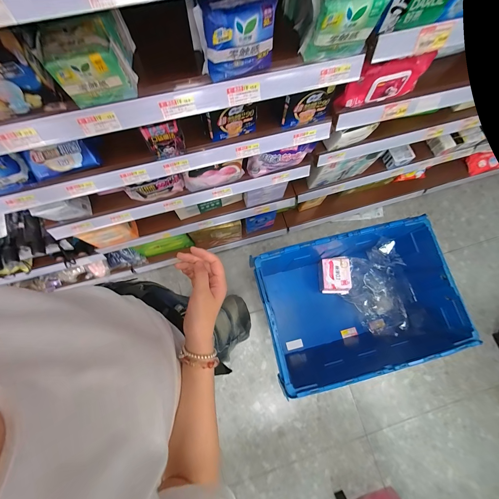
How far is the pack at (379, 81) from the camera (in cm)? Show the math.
Endpoints: (335, 108), (436, 51)
Physical span ≈ 27.4 cm
Span in pixels = √((436 − 335)² + (108 − 51)²) = 116 px
Focal length ≈ 230 px
Distance from the camera = focal length × physical span / span in pixels = 230 × 27.4 / 116 = 54.3 cm
